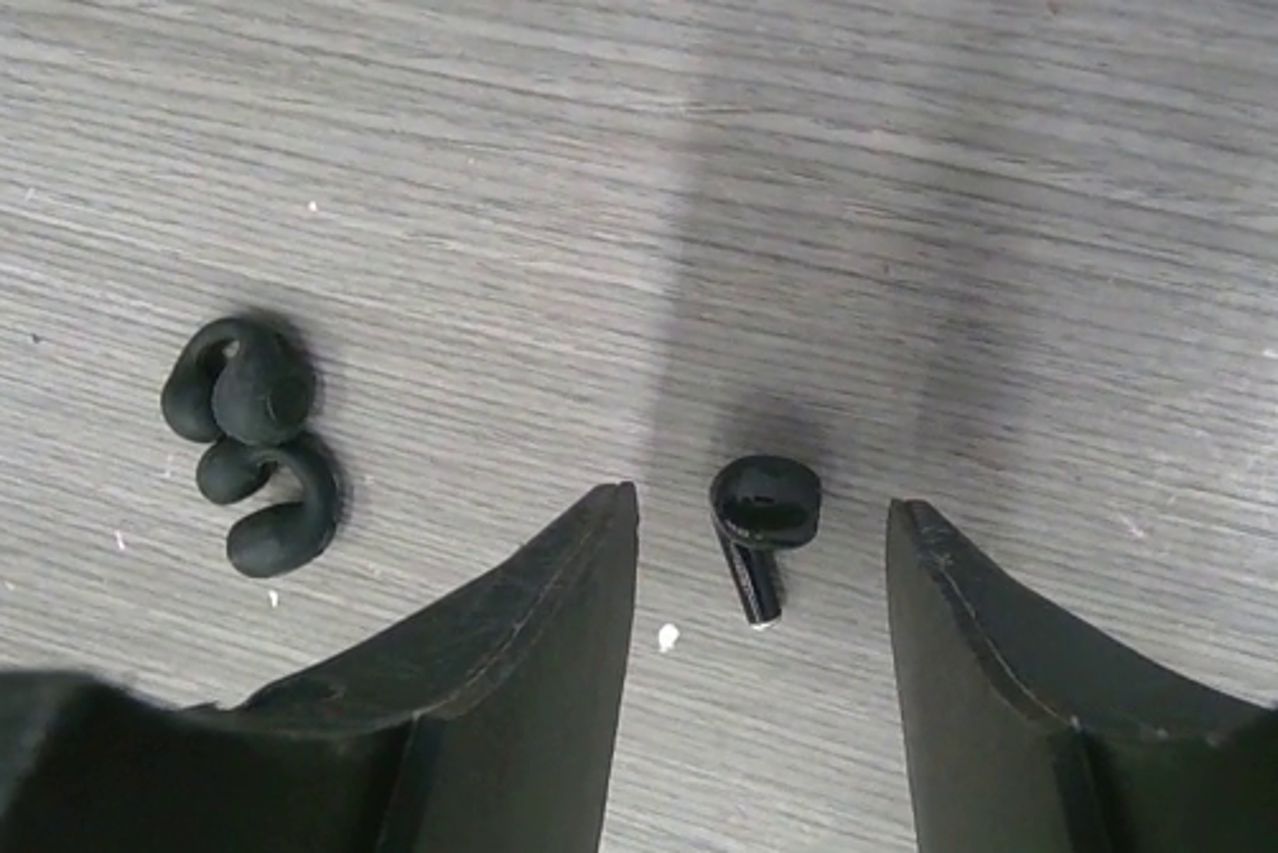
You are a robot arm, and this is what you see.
The glossy black earbud at (243, 385) — depth? Reply in plain English. -> The depth of the glossy black earbud at (243, 385) is 16.4 cm.
Give me the width of the glossy black earbud at (243, 385), please. Reply in plain English. -> From the image, the width of the glossy black earbud at (243, 385) is estimated at 2.6 cm.
